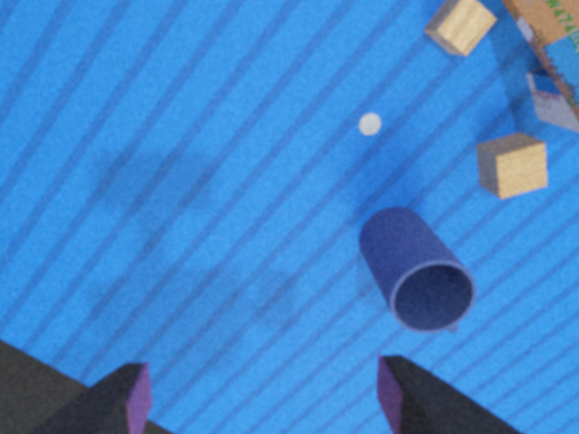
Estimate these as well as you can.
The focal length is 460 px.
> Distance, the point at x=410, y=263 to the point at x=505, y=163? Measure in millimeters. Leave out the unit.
127
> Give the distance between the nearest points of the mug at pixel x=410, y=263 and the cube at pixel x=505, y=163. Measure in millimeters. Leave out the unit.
60
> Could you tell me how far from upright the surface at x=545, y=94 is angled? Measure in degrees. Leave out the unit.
0
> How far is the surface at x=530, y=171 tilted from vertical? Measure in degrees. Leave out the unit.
90
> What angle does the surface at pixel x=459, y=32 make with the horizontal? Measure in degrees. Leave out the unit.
0
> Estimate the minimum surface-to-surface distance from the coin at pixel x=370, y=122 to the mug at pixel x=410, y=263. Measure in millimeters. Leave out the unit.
74
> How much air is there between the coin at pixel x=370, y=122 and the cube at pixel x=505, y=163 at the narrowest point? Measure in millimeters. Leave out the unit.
91
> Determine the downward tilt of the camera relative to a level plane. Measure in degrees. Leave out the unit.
67
